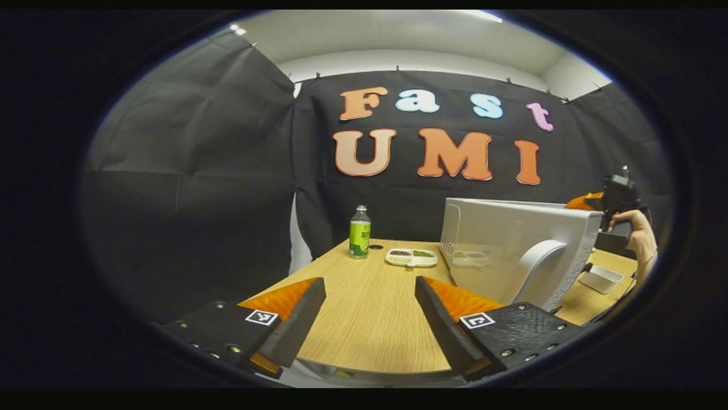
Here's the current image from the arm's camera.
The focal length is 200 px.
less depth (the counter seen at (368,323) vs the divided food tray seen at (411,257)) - the counter
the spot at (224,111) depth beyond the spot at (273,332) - 56 cm
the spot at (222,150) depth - 67 cm
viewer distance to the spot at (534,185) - 81 cm
